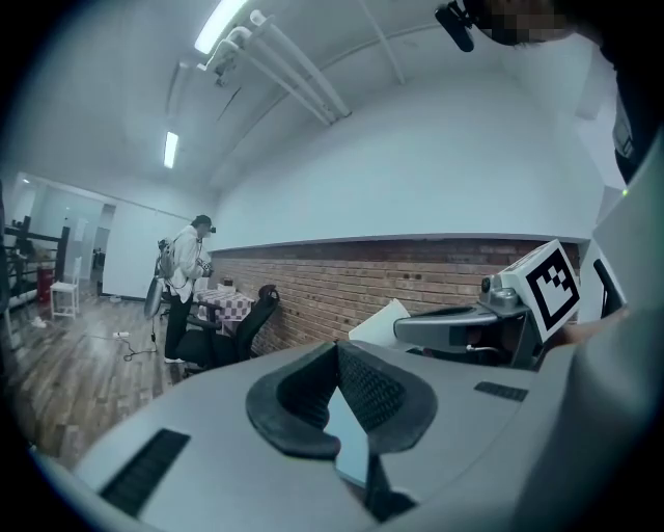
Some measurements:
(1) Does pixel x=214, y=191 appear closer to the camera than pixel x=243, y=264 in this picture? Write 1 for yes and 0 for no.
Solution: 0
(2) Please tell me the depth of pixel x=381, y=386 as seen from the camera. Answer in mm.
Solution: 62
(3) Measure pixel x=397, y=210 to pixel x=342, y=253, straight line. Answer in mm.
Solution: 517
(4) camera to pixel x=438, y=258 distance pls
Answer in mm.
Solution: 825
